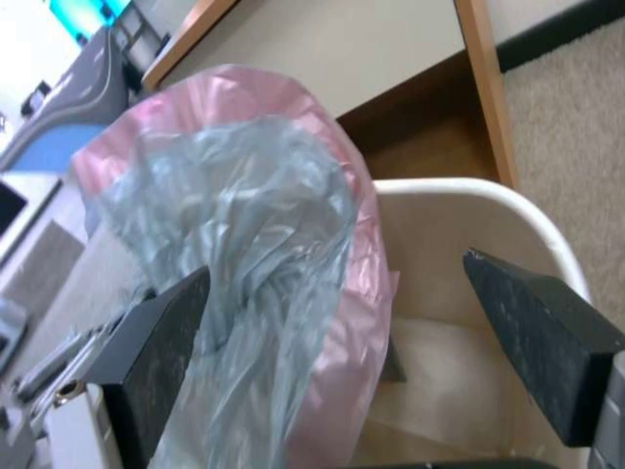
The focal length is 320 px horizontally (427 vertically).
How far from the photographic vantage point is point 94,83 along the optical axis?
4740 mm

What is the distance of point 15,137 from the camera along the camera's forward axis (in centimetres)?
440.7

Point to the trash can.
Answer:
[495, 196]

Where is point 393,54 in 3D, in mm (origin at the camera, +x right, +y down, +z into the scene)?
(89, -151, 350)

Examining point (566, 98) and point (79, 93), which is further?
point (79, 93)

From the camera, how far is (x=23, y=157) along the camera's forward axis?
14.816 feet

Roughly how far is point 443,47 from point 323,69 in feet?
0.438

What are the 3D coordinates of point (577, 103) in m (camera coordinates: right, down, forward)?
(0.462, -0.174, 0.552)

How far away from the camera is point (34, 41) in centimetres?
436.3

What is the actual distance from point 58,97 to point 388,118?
559.7cm

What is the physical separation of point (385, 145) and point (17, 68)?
572.6 cm

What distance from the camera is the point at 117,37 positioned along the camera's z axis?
516.6 centimetres

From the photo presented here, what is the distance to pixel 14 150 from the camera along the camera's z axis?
443.5 cm

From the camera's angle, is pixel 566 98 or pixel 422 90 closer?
pixel 566 98

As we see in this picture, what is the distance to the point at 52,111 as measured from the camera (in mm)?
4561

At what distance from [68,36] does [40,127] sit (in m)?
1.075

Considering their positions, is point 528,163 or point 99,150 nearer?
point 99,150

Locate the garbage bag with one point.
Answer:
[241, 208]

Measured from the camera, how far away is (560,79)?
1.941 ft
